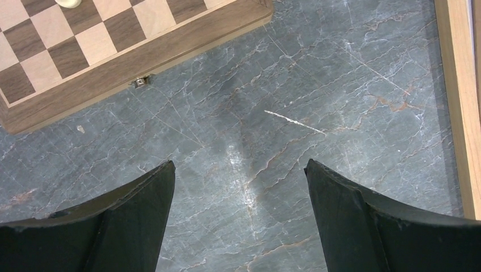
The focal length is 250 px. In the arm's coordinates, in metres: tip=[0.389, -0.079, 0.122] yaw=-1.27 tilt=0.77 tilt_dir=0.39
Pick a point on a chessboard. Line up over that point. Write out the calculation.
Chessboard: at (77, 51)
Where the gripper would land: (250, 142)
Gap right in the picture ≈ -0.160 m
Gap up in the picture ≈ 0.089 m
Picture right, in the arm's axes = (cos(yaw), sin(yaw)) = (cos(-1.27), sin(-1.27)) = (0.296, -0.955)
Picture up, in the arm's axes = (-sin(yaw), cos(yaw)) = (0.955, 0.296)
Move = gap right × picture right + gap up × picture up = -0.160 × (0.296, -0.955) + 0.089 × (0.955, 0.296) = (0.038, 0.179) m
New position = tip + move = (0.389, -0.079) + (0.038, 0.179) = (0.427, 0.100) m
Distance to move = √(0.038² + 0.179²) = 0.183 m
Already lined up (within 0.02 m)? 0.183 ≥ 0.02, so no
